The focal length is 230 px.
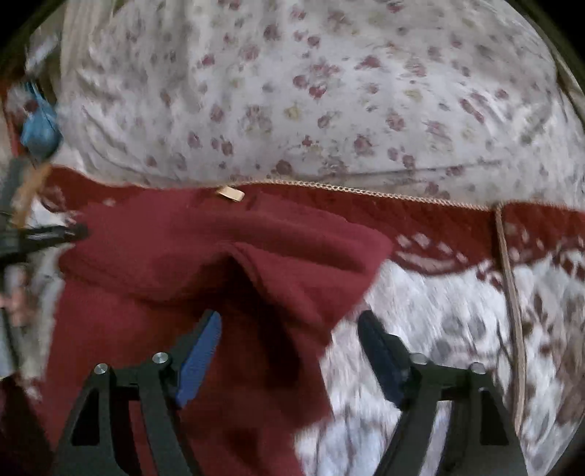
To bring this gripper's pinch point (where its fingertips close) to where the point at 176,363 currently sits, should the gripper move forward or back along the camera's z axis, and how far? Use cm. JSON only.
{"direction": "back", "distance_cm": 6.2}

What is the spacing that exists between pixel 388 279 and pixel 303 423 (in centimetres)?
14.9

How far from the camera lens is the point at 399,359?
70 millimetres

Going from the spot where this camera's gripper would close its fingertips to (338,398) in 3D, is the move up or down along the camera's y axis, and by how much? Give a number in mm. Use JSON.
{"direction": "down", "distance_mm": 67}

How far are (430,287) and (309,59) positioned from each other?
1.111ft

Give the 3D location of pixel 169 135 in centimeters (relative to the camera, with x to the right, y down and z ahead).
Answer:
(-20.9, -20.5, 31.6)

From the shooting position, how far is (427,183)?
268 mm

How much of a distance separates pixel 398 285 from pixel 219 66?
39.6cm

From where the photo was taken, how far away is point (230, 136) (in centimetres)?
30.0

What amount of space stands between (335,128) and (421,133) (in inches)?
4.86

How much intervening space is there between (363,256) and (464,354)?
133 millimetres

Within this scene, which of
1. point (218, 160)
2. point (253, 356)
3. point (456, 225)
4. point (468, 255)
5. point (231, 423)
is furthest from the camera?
point (218, 160)

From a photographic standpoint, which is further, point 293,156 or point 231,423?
point 293,156

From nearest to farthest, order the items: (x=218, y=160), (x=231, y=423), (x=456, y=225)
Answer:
(x=231, y=423) < (x=456, y=225) < (x=218, y=160)

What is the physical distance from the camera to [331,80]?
244mm

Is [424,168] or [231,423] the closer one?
[231,423]

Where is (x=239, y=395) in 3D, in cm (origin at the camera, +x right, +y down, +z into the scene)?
(-3.3, 9.6, 12.6)

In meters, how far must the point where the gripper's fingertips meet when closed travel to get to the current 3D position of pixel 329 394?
0.07

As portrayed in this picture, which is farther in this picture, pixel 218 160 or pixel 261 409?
pixel 218 160

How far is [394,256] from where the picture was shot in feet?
0.72

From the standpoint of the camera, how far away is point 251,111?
0.28 m

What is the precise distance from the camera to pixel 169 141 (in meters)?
0.32

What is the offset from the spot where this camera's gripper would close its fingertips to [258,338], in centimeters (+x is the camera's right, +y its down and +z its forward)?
(-2.3, 2.5, 2.3)

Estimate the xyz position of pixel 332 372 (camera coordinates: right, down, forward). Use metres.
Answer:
(0.032, 0.088, 0.145)

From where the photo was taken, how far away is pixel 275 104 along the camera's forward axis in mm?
269

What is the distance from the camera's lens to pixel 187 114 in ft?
0.97

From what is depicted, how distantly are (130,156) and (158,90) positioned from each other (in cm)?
14.9
